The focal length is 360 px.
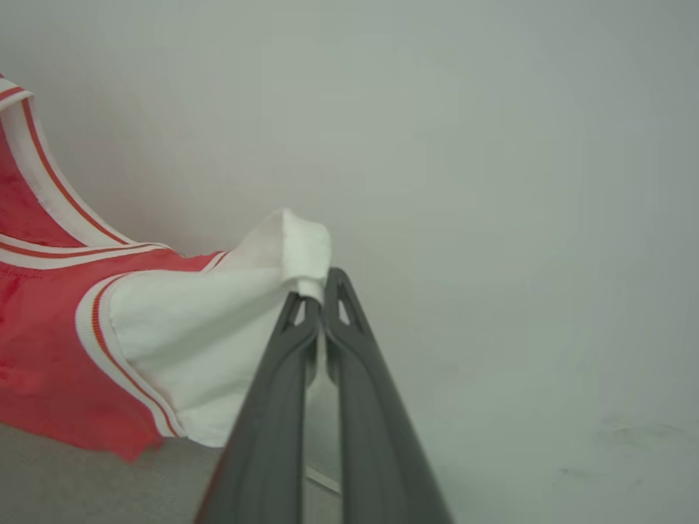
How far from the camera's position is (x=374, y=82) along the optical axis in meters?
0.230

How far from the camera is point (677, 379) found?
1.052ft

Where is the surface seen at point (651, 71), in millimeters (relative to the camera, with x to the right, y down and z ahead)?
(171, -108, 206)

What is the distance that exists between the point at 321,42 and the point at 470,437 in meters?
0.418

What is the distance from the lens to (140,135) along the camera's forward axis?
273 millimetres

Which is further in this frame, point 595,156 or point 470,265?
point 470,265

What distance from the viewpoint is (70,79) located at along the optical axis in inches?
10.07

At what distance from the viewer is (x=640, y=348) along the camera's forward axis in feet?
1.016

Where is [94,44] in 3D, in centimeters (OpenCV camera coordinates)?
(-18.8, -16.2, 23.9)

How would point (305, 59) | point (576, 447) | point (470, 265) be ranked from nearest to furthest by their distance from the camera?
point (305, 59), point (470, 265), point (576, 447)

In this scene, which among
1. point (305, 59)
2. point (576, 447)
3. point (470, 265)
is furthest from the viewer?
point (576, 447)

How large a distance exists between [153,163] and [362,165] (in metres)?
0.177

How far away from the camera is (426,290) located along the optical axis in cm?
31.3

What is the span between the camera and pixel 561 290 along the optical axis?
0.957 ft

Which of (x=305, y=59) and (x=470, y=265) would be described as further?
(x=470, y=265)

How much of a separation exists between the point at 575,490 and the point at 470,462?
4.85 inches

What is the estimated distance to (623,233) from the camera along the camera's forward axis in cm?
25.9

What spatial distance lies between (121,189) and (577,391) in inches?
18.30

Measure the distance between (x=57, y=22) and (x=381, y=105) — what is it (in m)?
0.248

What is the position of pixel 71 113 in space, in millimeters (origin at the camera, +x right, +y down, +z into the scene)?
(-232, -125, 271)

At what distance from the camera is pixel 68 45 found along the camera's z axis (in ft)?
0.791

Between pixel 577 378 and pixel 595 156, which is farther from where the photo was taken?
pixel 577 378

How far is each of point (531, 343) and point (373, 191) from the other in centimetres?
19.7
